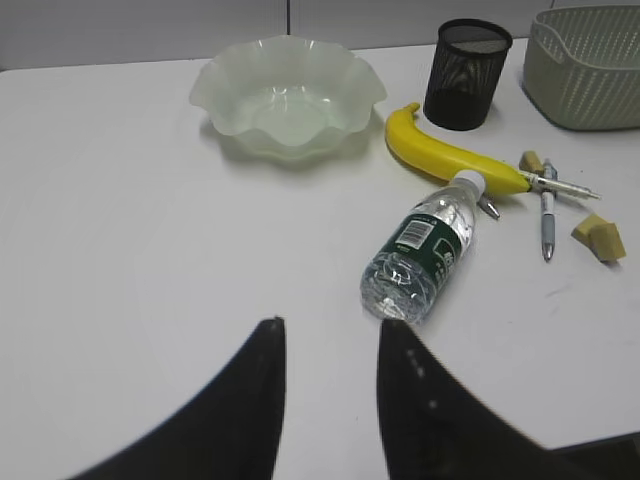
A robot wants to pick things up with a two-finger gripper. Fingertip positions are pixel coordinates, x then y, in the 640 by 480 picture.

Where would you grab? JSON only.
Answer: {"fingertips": [[567, 213], [632, 274]]}

